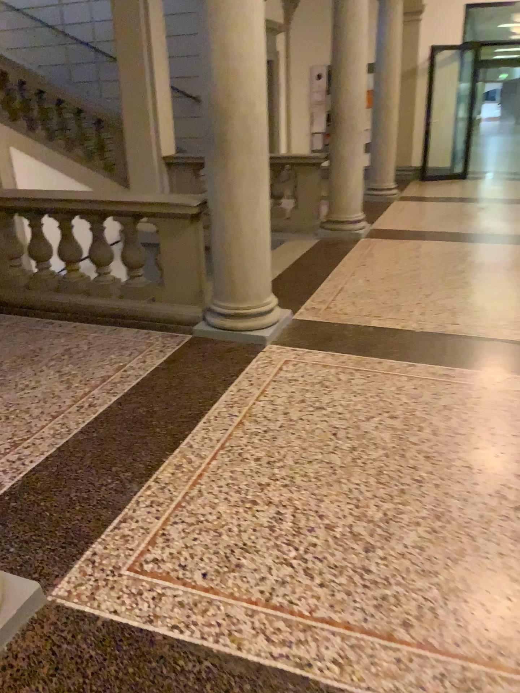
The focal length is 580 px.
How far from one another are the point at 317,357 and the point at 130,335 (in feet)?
4.26

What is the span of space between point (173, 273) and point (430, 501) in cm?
241

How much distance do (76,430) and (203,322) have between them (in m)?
1.38

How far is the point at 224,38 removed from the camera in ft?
10.4

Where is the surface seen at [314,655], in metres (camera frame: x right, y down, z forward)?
(0.15, 0.88, 1.61)

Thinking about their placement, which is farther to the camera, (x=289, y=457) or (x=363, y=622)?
(x=289, y=457)

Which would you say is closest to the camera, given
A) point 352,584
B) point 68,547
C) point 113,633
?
point 113,633

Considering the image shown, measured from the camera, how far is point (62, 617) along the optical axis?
1.75 meters

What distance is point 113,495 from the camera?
2.29 m

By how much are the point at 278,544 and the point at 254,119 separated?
95.0 inches

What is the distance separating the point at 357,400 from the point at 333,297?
5.33 ft

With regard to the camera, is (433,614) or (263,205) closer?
(433,614)

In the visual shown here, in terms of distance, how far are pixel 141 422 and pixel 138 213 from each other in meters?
1.72

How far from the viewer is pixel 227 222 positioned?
355cm

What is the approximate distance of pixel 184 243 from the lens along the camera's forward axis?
388cm

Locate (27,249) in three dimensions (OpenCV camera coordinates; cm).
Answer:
(-179, -69, 446)

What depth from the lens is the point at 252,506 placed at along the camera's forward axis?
220cm

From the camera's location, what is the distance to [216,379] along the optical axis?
10.6ft

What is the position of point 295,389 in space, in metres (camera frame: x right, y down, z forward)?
(0.19, 0.27, 3.08)

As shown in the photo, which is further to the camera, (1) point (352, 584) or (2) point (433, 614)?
(1) point (352, 584)

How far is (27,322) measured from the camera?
13.9ft

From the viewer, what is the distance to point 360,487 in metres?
2.30

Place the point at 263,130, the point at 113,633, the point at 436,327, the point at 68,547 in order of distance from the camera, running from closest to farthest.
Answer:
the point at 113,633
the point at 68,547
the point at 263,130
the point at 436,327
